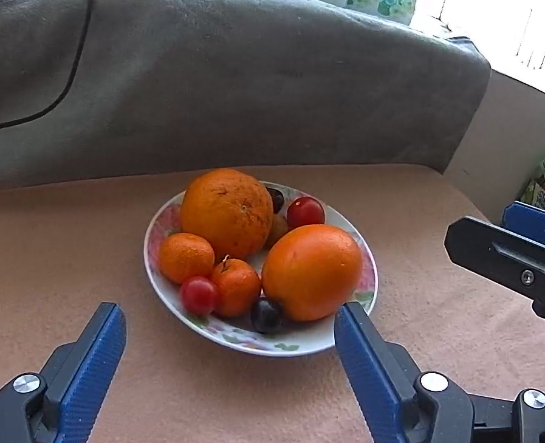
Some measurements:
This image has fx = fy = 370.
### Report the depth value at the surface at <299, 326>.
25.4 cm.

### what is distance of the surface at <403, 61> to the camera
37.2 cm.

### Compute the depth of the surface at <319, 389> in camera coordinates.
23.1 cm.

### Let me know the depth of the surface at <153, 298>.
25.7 cm.

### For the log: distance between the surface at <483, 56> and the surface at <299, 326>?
44.6 cm.

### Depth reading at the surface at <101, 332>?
9.2 cm.

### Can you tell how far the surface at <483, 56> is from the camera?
42.7 cm.

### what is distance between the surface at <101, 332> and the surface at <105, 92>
23.4 cm.

